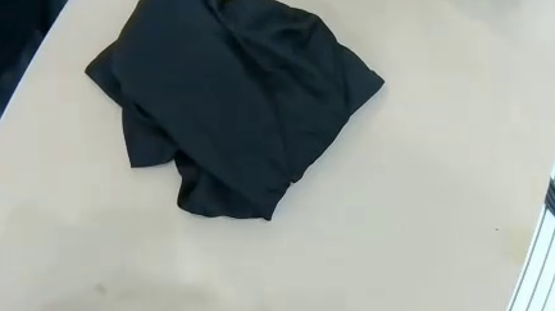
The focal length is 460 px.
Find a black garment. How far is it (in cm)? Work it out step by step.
Position in the image: (235, 85)
Edge pixels: (157, 164), (289, 7)
Span in the image = √((289 - 157)² + (164 - 7)²) = 205 px
Real span ≈ 19.9 cm
Distance = focal length · real span / span in the image = 460 · 19.9 / 205 = 44.7 cm
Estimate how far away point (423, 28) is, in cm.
49.8
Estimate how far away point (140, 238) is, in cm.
44.3
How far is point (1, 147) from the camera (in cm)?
43.9
